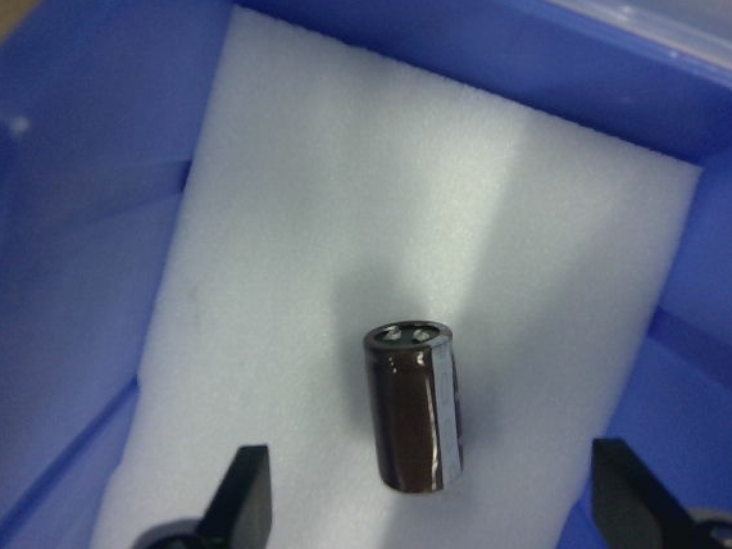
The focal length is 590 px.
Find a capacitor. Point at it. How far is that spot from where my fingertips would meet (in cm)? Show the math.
Where the fingertips would meet: at (428, 460), depth ≈ 16.0 cm
Capacitor: at (410, 359), depth ≈ 20.1 cm
Forward = object depth − fingertip depth = 20.1 − 16.0 = 4.1 cm
Right of the fingertips ≈ -0.3 cm
Down from the fingertips ≈ -1.8 cm
Distance = √(forward² + right² + down²) = √(4.1² + (-0.3)² + (-1.8)²) = 4.5 cm
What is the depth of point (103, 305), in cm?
17.0
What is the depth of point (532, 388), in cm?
23.1
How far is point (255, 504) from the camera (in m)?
0.131
